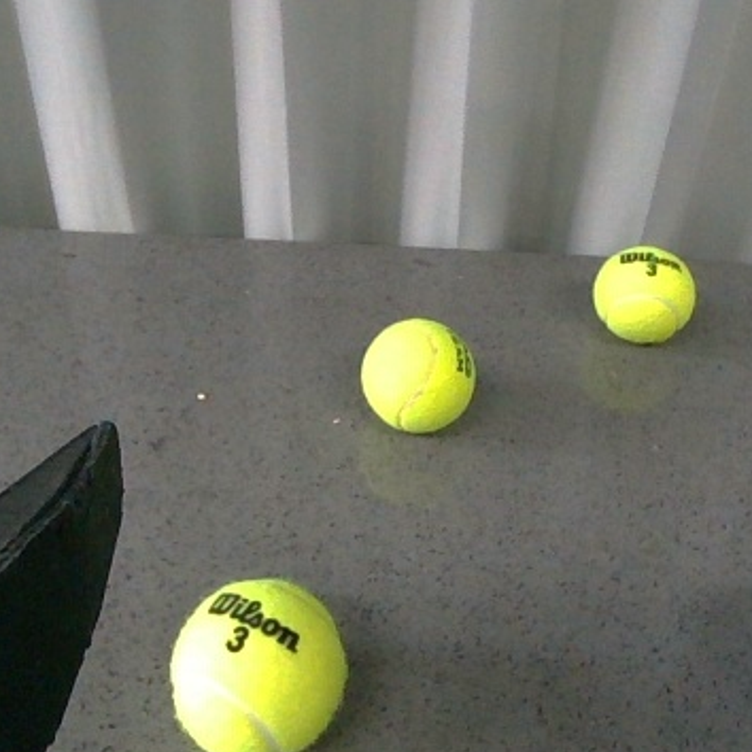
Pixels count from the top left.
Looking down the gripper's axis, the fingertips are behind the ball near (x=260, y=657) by 12.3 cm.
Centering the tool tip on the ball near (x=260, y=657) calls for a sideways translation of 5.4 cm left.
